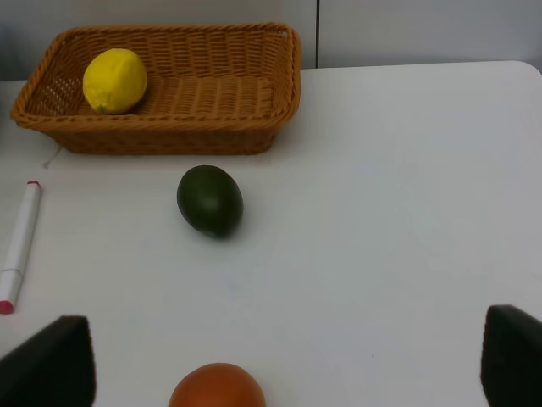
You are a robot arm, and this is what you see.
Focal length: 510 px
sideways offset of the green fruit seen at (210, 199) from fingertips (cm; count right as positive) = -5.6
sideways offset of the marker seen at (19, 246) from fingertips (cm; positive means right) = -24.0
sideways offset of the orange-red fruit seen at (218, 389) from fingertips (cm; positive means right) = -3.7
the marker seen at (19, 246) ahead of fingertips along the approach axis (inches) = 13.4
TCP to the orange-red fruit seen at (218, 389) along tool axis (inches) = 6.5
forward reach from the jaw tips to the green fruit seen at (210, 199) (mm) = 328
